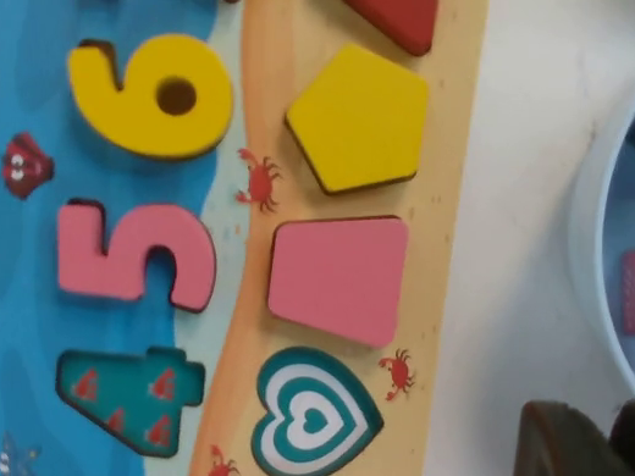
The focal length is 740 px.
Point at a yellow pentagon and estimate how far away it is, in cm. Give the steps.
Location: (355, 121)
Opposite edges: (318, 178), (413, 72)
Span in the image = √((413 - 318)² + (178 - 72)²) = 142 px
True span ≈ 3.4 cm
Depth = focal length · true span / span in the image = 740 · 3.4 / 142 = 17.7 cm
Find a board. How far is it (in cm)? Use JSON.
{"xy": [51, 452], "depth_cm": 19.8}
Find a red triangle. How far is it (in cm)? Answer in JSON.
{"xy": [407, 21], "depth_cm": 18.1}
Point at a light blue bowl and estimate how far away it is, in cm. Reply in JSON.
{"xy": [627, 206], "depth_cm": 19.7}
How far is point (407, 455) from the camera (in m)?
0.20
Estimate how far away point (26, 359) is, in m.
0.20
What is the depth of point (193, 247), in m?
0.18
